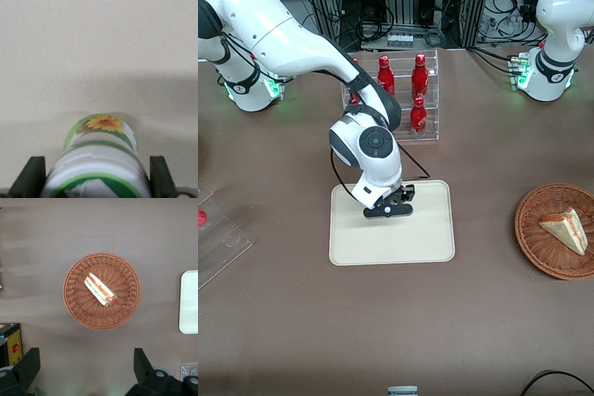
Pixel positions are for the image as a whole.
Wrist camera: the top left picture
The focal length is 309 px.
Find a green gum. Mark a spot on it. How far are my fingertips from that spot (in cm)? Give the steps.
Where the fingertips would meet: at (98, 167), depth ≈ 15.5 cm
Green gum: at (94, 197), depth ≈ 13.2 cm
Forward = object depth - fingertip depth = 13.2 - 15.5 = -2.3 cm
Right of the fingertips ≈ 0.0 cm
Down from the fingertips ≈ 0.5 cm
Distance = √(forward² + right² + down²) = √((-2.3)² + 0.0² + 0.5²) = 2.4 cm
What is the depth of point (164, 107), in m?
0.23
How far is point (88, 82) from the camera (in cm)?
23.3
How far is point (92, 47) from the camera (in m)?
0.23
